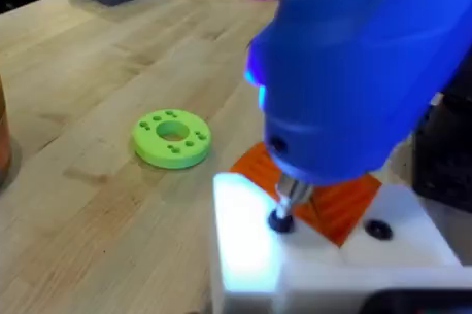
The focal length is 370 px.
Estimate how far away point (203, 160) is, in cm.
41.9
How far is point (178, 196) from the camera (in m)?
0.37
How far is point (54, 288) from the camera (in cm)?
28.9
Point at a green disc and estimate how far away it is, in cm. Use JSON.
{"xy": [171, 133], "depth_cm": 44.0}
